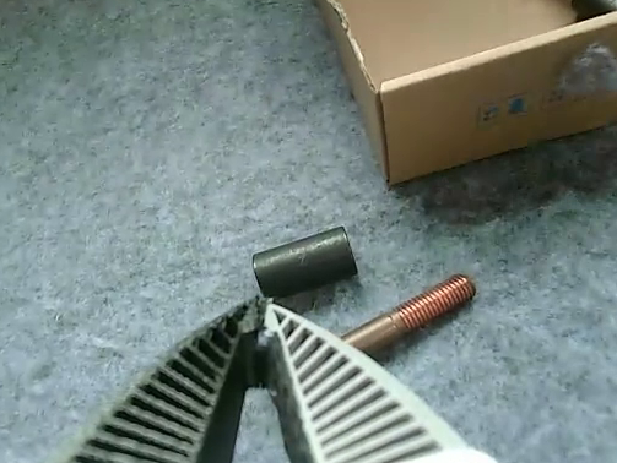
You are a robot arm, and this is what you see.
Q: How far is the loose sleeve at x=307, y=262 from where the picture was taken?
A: 18.8 centimeters
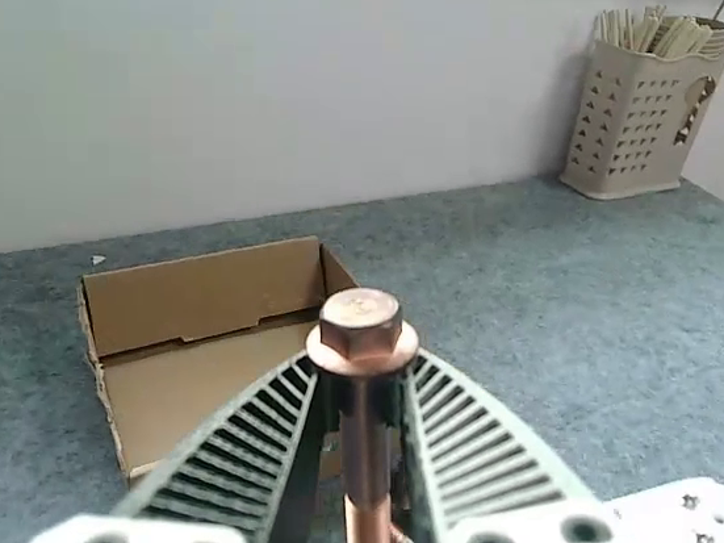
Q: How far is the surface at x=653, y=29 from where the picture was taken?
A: 60.0 centimeters
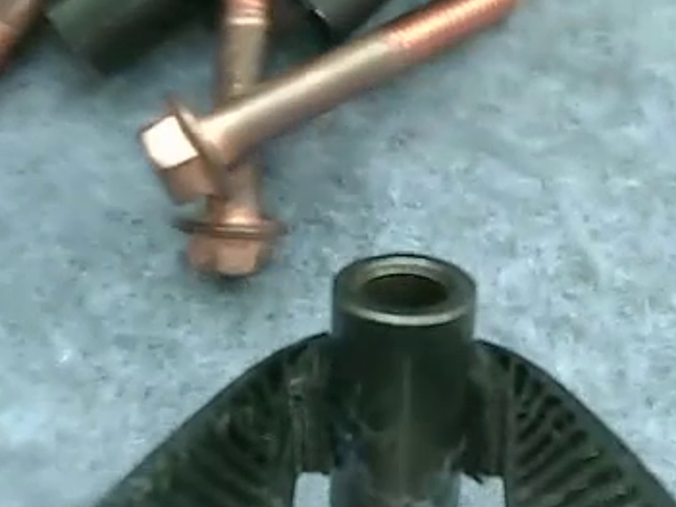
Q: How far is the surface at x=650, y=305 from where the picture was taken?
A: 16.4 centimeters
